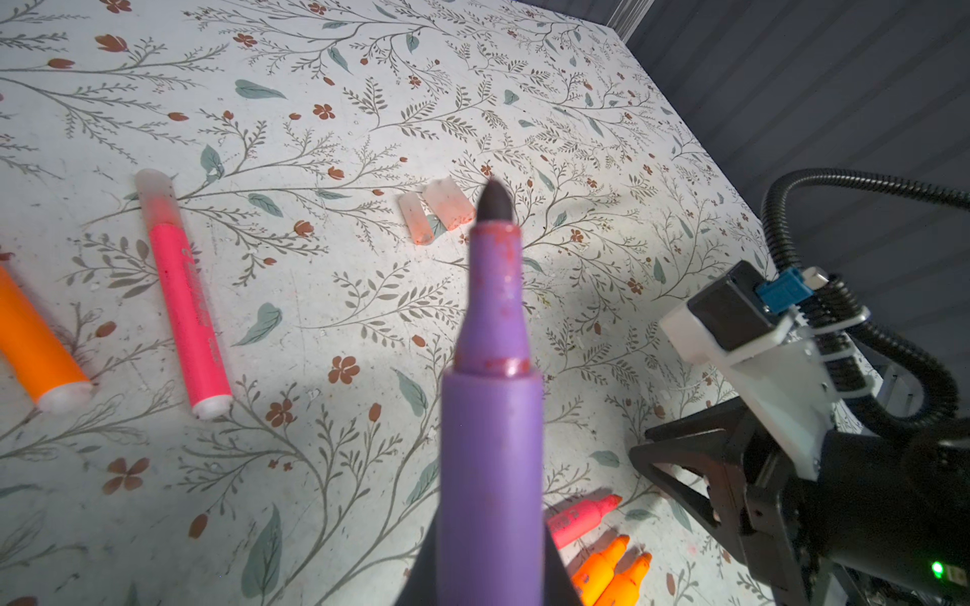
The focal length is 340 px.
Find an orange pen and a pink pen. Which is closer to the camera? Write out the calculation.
Orange pen: at (594, 575), depth ≈ 19.1 cm
Pink pen: at (207, 384), depth ≈ 15.6 cm
Comparison: 15.6 < 19.1
Closer: pink pen
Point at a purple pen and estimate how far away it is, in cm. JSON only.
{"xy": [490, 510], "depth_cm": 4.3}
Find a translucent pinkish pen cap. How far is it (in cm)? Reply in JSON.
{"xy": [156, 194], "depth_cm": 18.4}
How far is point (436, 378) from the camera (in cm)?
21.6
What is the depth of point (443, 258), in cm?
25.9
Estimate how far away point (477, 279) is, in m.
0.049
